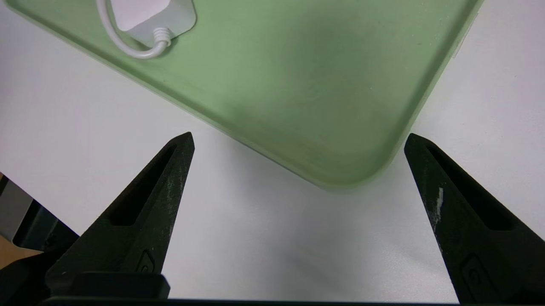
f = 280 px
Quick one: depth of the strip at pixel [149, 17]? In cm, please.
approximately 19.4 cm
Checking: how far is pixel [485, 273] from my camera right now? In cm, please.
approximately 6.8 cm
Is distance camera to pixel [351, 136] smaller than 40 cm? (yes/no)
yes
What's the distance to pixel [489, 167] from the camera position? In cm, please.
approximately 16.4 cm
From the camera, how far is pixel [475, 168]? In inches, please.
approximately 6.5 in
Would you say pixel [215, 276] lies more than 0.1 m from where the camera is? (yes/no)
yes
